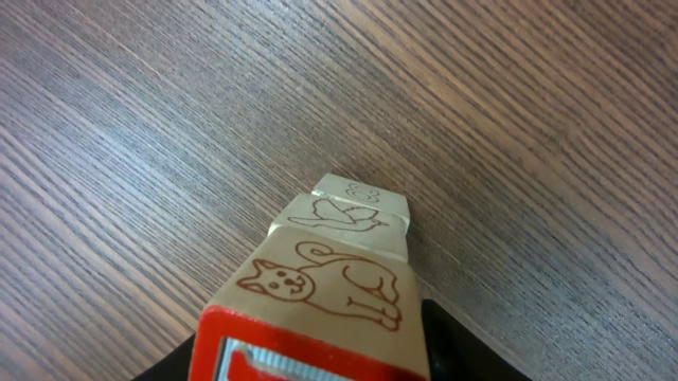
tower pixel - 338,277
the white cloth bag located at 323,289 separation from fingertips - Not in the image
